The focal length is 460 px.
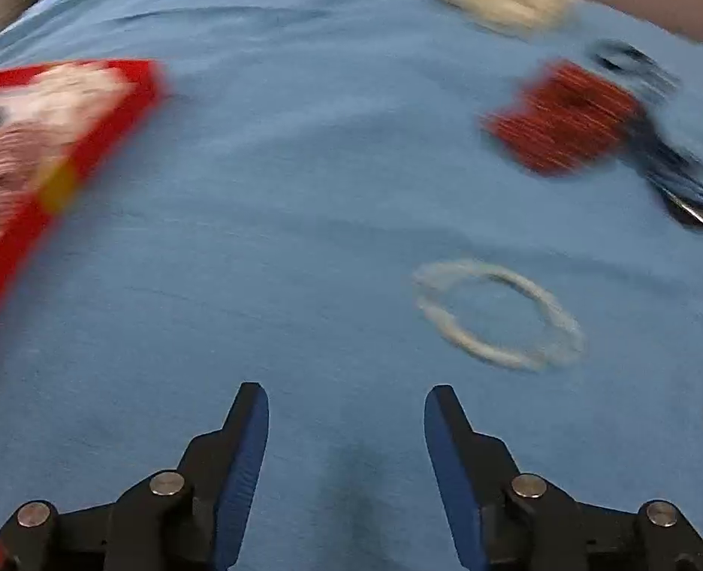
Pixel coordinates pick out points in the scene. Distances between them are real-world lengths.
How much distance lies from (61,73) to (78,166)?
107 millimetres

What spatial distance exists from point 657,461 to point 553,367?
61 mm

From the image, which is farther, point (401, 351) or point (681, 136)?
point (681, 136)

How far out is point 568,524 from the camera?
0.065 meters

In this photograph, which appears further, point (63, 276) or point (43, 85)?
point (43, 85)

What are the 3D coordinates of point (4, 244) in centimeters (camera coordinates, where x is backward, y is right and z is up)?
(-19.8, -18.8, 2.1)

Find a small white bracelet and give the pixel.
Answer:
[499, 314]

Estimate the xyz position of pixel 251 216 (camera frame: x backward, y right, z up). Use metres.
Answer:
(-0.227, -0.050, 0.035)

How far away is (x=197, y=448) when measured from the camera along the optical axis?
0.290 feet

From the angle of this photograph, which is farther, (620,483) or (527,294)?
(527,294)

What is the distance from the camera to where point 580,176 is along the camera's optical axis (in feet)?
0.767

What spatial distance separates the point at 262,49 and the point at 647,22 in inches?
17.81

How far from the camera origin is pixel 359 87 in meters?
0.282

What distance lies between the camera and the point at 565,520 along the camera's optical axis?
0.216 feet

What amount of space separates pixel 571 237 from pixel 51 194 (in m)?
0.287

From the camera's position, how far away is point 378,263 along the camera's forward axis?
8.16 inches

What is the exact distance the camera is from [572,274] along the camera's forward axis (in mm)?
198

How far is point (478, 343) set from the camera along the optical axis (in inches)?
7.12
